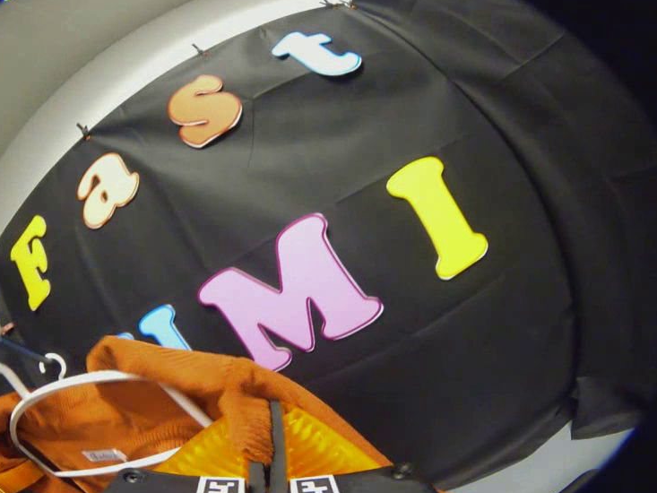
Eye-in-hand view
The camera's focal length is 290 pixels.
**Question:** Give me the range from the camera to point (130, 148). A rough figure will do.
**Answer:** Somewhere near 25 inches.

**Question:** What distance separates point (34, 265) from the camera? A rough figure will do.
**Answer:** Depth: 23 inches.

**Question:** Quick one: depth of point (368, 118)? A rough figure will do.
**Answer:** 26 inches.

**Question:** So how far away from us is point (250, 141) in this picture? A rough figure will do.
**Answer:** That's 26 inches.

**Question:** What's the distance to point (363, 255) from the camera position? A rough figure will do.
**Answer:** Close to 24 inches.

**Question:** How far back from the lens is point (153, 277)? A rough figure will do.
**Answer:** Approximately 24 inches.

